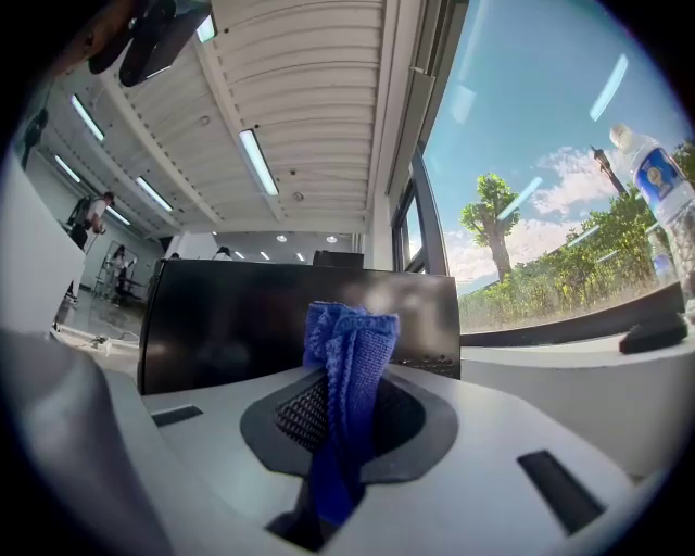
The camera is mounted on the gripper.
Q1. how far is the spot at pixel (305, 139) from the spot at pixel (232, 209) in real life
I need it in m.
A1. I get 2.58 m.

Q2. How much extra distance from the camera does the spot at pixel (232, 209) have compared with the spot at pixel (305, 139), in m?
A2. 1.31 m behind.

Q3. What's the front-to-back distance from the spot at pixel (348, 193) to the spot at pixel (317, 217), relative to the camera, in m?
A3. Something like 0.68 m.

Q4. Estimate how far from the lens the spot at pixel (453, 230) is. I need it in m.
A4. Close to 0.98 m.

Q5. What's the distance from my viewpoint to the spot at pixel (310, 136), in m?
A5. 1.89 m or so.

